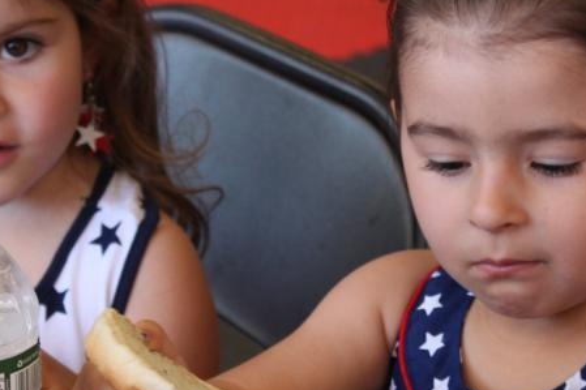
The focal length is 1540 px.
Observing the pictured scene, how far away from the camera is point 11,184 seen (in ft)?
4.88

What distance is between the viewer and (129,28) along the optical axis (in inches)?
64.6

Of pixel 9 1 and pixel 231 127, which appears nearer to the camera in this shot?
pixel 9 1

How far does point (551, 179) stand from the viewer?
1152 mm

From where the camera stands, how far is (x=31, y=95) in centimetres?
146

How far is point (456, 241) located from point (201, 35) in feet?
2.58

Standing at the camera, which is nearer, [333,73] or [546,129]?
[546,129]

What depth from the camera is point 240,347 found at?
3.07 meters

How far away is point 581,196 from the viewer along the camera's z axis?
45.3 inches

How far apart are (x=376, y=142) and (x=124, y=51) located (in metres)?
0.29

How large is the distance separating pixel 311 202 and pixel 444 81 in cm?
60

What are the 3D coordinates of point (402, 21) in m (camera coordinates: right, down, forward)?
(0.09, -0.14, 1.25)

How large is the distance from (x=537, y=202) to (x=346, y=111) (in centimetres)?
59

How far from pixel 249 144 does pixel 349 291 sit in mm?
430

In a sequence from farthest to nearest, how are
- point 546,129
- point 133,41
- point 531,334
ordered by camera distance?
1. point 133,41
2. point 531,334
3. point 546,129

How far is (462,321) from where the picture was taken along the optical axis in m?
1.39

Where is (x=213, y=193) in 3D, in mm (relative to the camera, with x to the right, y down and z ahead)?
(-97, -2, 1884)

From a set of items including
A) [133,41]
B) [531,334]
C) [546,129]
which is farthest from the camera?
[133,41]

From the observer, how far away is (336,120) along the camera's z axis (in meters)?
1.73

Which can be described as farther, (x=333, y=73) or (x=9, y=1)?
(x=333, y=73)

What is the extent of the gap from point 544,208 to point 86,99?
0.67 metres

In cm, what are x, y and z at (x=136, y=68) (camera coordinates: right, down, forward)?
(-17, -14, 168)

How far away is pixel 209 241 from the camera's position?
1882 mm
